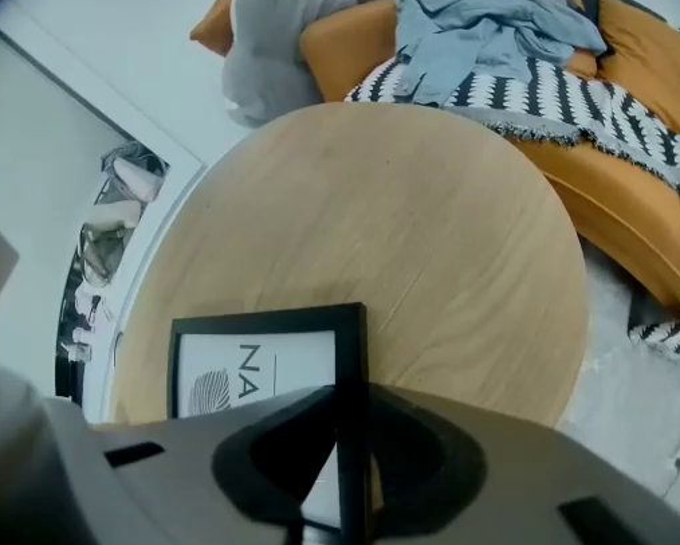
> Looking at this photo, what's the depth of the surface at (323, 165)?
Approx. 7 in.
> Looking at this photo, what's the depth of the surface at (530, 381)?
Approx. 3 in.
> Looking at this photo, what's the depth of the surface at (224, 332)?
Approx. 6 in.
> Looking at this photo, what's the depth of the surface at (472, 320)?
Approx. 4 in.
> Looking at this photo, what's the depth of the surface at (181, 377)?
Approx. 6 in.
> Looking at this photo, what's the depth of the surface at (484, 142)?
Approx. 5 in.
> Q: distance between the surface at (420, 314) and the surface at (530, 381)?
Approx. 3 in.
